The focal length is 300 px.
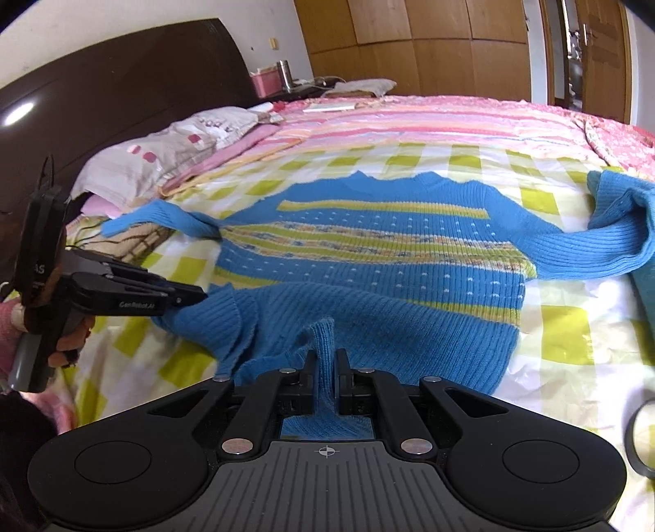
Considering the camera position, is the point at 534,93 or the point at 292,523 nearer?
the point at 292,523

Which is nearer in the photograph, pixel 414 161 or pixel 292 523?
pixel 292 523

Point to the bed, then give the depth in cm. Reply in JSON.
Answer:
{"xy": [564, 339], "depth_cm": 20.0}

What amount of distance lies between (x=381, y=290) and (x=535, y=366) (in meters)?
0.152

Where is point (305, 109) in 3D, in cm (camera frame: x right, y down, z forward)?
(-9.6, -73.9, 115.5)

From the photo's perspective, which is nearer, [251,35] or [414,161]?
[414,161]

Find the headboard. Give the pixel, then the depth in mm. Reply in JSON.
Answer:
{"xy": [122, 94], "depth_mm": 788}

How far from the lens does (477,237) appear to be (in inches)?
11.78

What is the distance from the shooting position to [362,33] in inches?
67.22

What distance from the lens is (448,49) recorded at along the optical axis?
5.121 feet

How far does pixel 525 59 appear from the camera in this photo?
1.362 metres

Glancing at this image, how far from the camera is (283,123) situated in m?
1.035

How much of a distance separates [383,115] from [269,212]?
65.9 cm

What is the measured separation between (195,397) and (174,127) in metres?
0.995

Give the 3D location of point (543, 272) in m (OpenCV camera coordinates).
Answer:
(0.205, -0.010, 0.239)

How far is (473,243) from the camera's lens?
29.6 centimetres

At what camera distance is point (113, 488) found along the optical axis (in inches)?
1.40

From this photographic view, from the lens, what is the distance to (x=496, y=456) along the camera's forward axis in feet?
0.159

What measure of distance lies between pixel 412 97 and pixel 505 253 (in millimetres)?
1124
